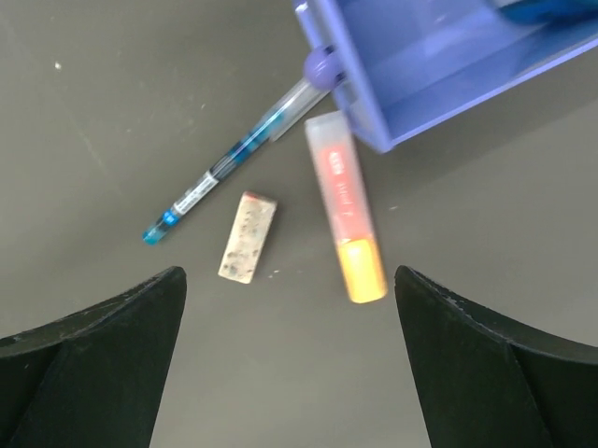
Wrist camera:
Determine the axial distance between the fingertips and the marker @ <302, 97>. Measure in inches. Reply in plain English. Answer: To be level with the marker @ <302, 97>, the gripper must still advance 3.9 in.
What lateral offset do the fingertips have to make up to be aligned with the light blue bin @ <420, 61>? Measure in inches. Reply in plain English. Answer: The horizontal offset in the image from the tool tip to the light blue bin @ <420, 61> is 2.8 in right.
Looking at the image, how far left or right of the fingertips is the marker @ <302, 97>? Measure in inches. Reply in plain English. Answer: The lateral move that lines the hand up with the marker @ <302, 97> is 0.2 in right.
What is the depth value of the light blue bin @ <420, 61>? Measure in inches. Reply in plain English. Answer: In camera coordinates, the light blue bin @ <420, 61> has a depth of 7.7 in.
